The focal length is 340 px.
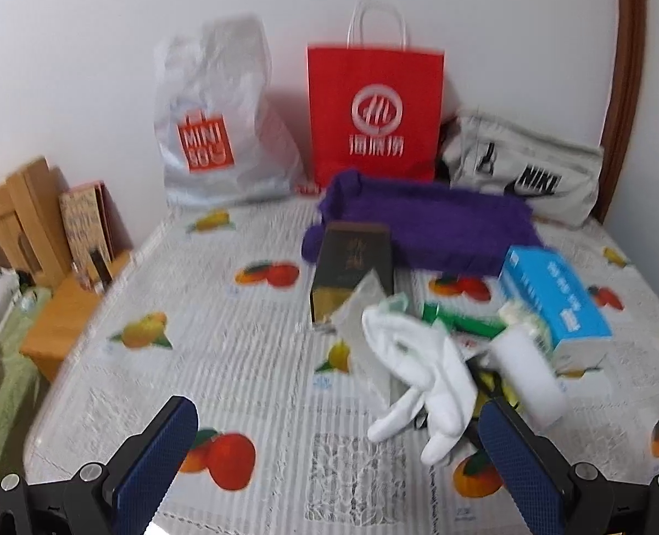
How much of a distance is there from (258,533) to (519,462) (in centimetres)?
21.2

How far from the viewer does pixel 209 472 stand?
22.6cm

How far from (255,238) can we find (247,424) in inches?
11.68

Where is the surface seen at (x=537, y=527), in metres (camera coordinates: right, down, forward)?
(0.053, 0.064, 0.053)

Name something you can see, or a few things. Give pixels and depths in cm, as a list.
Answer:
- white sponge block (528, 381): 20.2 cm
- purple towel (432, 224): 52.2 cm
- dark box (352, 265): 33.9 cm
- Miniso plastic bag (213, 125): 46.2 cm
- grey Nike pouch (525, 169): 52.4 cm
- blue tissue pack (553, 296): 30.8 cm

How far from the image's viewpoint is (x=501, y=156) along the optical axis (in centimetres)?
53.3

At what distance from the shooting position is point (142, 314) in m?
0.372

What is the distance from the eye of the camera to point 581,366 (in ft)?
0.939

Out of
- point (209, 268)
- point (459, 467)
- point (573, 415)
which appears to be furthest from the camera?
point (209, 268)

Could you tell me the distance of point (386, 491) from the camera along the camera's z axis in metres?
0.215

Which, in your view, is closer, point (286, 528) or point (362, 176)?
point (286, 528)

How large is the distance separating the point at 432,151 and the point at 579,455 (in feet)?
1.734

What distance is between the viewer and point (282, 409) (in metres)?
0.278

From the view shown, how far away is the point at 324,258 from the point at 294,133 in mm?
421

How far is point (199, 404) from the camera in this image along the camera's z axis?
10.96 inches

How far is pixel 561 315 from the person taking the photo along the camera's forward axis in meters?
0.286

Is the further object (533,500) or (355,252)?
(355,252)

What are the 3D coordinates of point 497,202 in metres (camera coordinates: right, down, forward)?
(0.301, -0.125, 0.551)
